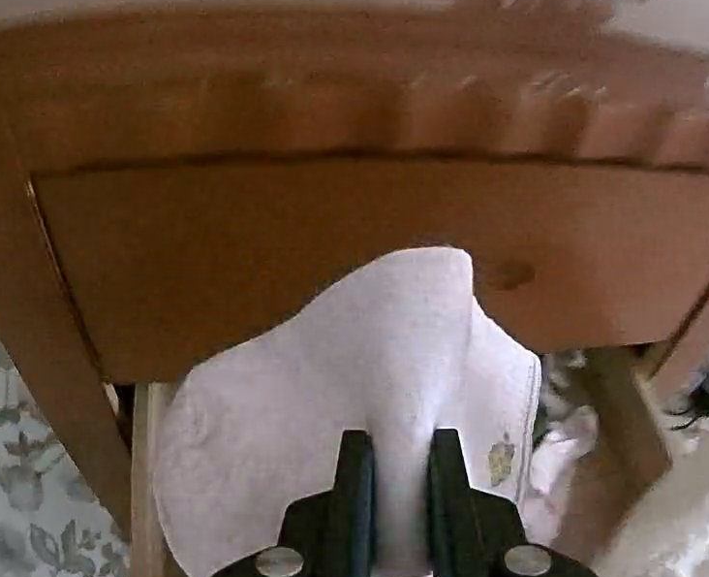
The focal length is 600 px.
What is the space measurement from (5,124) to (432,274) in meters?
0.17

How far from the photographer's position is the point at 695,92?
0.20 metres

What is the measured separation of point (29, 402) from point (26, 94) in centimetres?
53.8

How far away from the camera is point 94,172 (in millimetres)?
219

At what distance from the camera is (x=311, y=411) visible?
5.59 inches

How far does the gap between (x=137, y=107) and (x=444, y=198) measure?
0.14 meters

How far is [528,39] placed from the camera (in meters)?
0.18

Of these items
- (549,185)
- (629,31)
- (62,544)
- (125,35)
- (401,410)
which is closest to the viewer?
(401,410)

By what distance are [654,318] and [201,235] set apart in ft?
0.95

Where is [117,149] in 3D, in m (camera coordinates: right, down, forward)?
(-0.092, -0.053, 0.212)

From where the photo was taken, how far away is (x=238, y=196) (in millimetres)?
242

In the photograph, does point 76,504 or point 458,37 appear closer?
point 458,37

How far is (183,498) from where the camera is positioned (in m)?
0.14

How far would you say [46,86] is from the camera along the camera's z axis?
0.17 metres

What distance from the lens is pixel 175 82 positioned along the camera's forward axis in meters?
0.19

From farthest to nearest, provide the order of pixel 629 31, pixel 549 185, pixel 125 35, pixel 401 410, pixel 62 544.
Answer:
pixel 62 544 → pixel 549 185 → pixel 629 31 → pixel 125 35 → pixel 401 410

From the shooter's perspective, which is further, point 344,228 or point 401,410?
point 344,228

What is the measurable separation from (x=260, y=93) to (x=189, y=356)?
162 millimetres

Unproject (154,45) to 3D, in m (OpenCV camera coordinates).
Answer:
(-0.063, -0.075, 0.167)

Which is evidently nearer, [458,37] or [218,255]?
[458,37]

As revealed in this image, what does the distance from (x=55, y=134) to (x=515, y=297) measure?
0.24m

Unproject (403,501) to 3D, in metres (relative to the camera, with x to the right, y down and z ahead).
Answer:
(0.009, 0.039, 0.105)

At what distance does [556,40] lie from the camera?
0.18 meters
